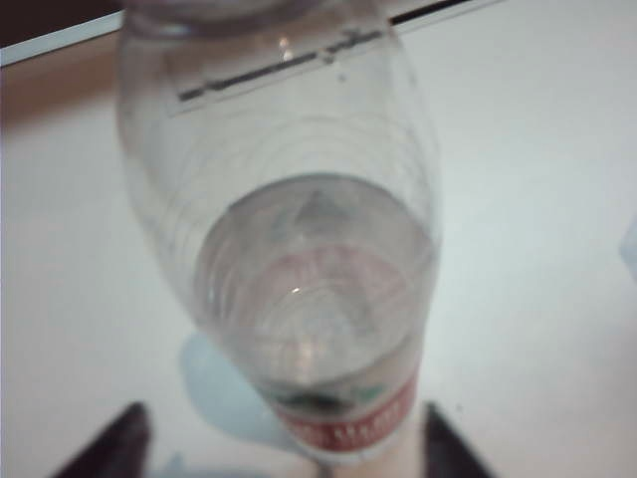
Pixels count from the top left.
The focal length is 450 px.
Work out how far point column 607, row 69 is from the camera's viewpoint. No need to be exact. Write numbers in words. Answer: thirty-three centimetres
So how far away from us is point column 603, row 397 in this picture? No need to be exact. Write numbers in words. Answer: twenty-one centimetres
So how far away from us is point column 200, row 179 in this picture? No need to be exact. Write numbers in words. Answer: thirty-two centimetres
